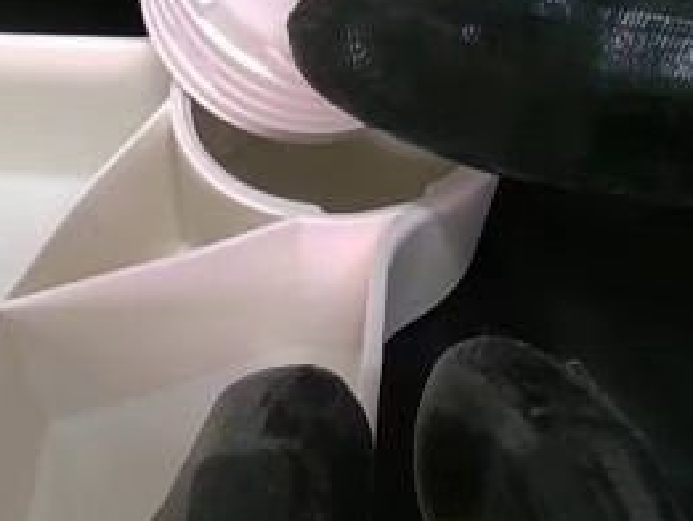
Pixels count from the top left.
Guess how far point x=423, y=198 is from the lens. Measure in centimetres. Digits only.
15.2
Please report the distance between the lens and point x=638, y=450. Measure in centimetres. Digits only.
7.9
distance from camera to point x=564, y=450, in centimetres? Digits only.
7.5
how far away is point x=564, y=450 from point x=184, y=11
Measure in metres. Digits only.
0.085
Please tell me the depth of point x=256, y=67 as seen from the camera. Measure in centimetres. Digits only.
13.5
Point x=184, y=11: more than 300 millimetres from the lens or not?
No.
